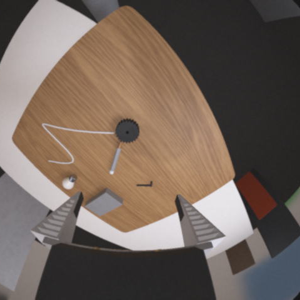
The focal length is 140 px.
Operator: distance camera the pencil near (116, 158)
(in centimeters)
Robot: 28.6
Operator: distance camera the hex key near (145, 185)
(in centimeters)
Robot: 33.6
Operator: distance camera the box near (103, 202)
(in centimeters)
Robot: 33.3
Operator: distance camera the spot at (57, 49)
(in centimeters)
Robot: 17.3
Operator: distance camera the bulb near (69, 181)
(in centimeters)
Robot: 28.9
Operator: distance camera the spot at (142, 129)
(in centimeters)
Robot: 27.1
